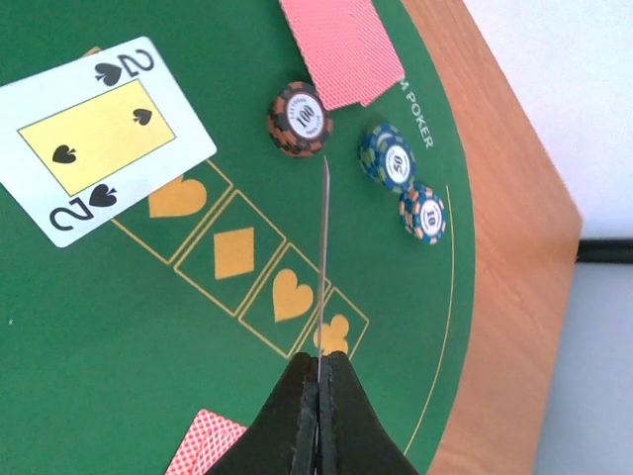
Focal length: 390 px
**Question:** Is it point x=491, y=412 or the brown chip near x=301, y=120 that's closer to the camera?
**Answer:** brown chip near x=301, y=120

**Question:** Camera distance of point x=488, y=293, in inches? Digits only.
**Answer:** 15.1

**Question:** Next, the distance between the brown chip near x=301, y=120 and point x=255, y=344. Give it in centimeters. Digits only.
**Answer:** 13.1

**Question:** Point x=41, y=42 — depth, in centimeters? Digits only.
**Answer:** 15.9

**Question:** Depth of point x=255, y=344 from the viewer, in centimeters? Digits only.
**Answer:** 21.7

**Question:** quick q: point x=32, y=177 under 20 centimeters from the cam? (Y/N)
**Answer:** Y

